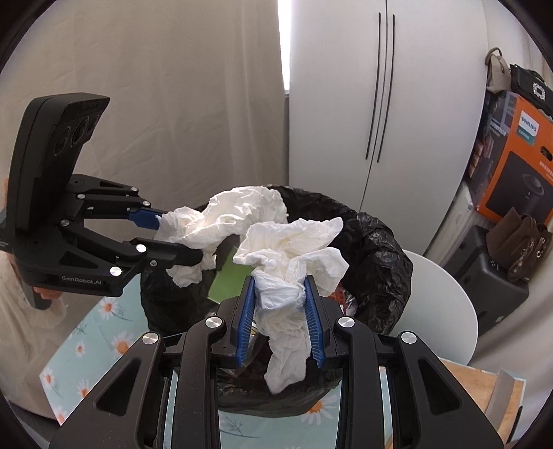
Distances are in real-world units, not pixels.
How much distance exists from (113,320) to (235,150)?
776 mm

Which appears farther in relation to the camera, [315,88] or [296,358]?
[315,88]

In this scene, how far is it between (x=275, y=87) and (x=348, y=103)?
365 mm

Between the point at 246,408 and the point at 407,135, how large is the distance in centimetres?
109.9

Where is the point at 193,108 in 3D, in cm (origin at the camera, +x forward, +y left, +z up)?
(59.2, 27.4, 40.4)

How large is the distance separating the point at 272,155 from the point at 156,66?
0.794 m

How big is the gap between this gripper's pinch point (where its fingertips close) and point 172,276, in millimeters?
85

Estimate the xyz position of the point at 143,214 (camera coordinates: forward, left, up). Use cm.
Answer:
(15.4, 11.0, 1.3)

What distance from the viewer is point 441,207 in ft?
2.884

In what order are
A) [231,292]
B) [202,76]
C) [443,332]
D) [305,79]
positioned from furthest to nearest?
[305,79]
[202,76]
[443,332]
[231,292]

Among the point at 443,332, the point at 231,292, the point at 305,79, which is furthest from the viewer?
the point at 305,79

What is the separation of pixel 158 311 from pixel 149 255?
0.064m

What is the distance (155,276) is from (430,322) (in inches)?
17.41

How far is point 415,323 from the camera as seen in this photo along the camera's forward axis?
0.313m

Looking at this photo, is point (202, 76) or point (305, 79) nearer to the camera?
point (202, 76)

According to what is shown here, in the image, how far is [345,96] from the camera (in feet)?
2.780

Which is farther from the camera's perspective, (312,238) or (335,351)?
(312,238)

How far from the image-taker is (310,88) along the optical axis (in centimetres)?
91.0

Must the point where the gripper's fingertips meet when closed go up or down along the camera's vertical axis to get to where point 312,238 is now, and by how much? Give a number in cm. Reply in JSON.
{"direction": "up", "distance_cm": 3.1}

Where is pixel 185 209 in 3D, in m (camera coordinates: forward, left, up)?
(0.160, 0.072, 0.016)

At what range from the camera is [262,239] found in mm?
138

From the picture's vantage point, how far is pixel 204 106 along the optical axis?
2.032ft

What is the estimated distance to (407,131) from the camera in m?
0.782

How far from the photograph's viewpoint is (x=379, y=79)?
70.0 cm

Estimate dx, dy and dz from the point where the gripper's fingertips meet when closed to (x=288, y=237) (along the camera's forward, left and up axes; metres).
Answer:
(0.007, -0.007, 0.032)

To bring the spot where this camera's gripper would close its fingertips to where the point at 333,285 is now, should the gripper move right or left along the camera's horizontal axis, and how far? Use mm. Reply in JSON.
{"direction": "right", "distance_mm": 36}

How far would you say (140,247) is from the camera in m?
0.117
